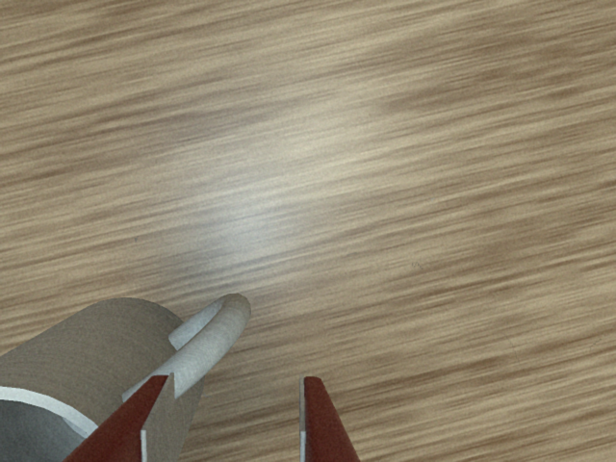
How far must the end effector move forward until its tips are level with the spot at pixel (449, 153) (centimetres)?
13.8 centimetres
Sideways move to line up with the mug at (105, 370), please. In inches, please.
left by 1.7 inches
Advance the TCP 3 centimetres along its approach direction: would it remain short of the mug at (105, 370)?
yes
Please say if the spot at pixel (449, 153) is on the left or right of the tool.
right
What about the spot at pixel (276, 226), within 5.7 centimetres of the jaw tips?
no
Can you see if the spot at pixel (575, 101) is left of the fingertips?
no
